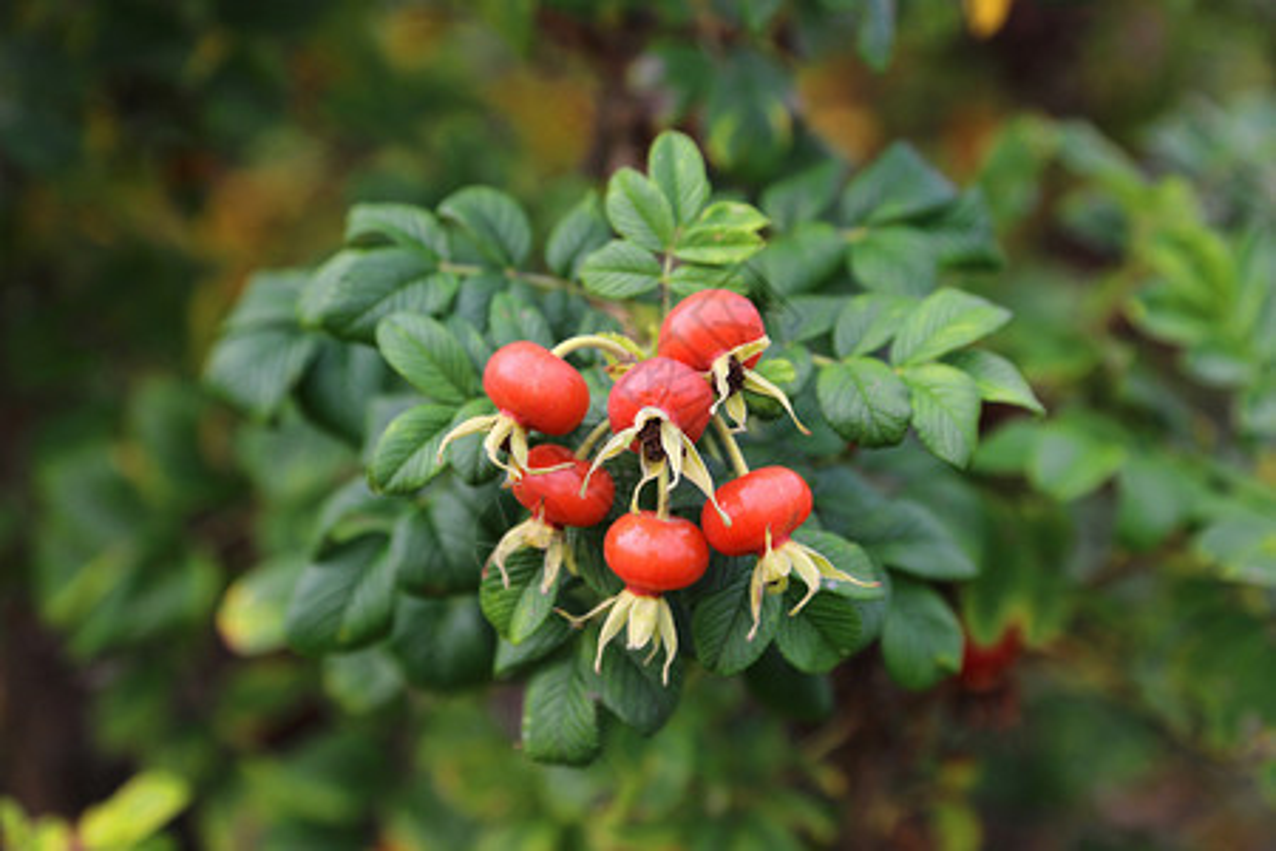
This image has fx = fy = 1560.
**Which of these is closer to the viewer: the cluster of rose hips at pixel (664, 458) or the dark green leaf at pixel (344, 597)?**
cluster of rose hips

**Which of these is closer to the viewer: the ripe red fruit at pixel (758, 512) or pixel (466, 222)?**
ripe red fruit at pixel (758, 512)

**Which of these is closer to the viewer: pixel (965, 211) or pixel (469, 458)?**
pixel (469, 458)

**Which of these is closer to the viewer: pixel (1263, 673) or the green leaf at pixel (375, 290)?**
green leaf at pixel (375, 290)

**Could you work out the distance between the cluster of rose hips at pixel (664, 458) and the green leaf at pixel (375, 290)? [centimetres] A rough figure will do. Leave out the unit.**
10

